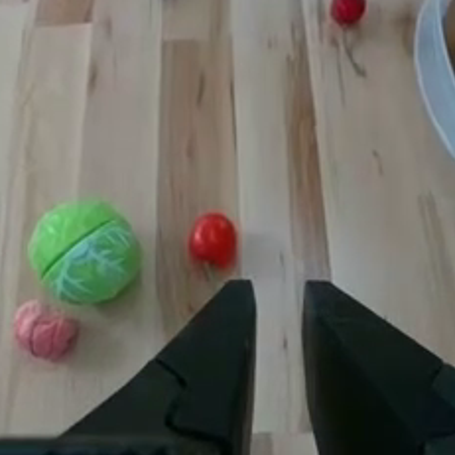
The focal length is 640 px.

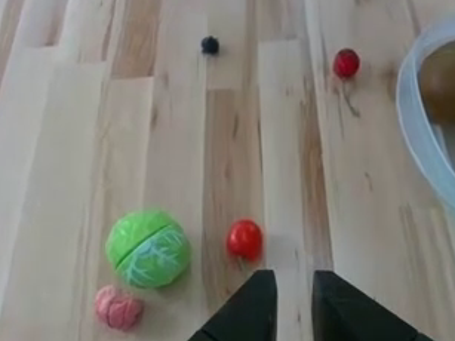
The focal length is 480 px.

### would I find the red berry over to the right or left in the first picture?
right

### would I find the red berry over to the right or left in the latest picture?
right

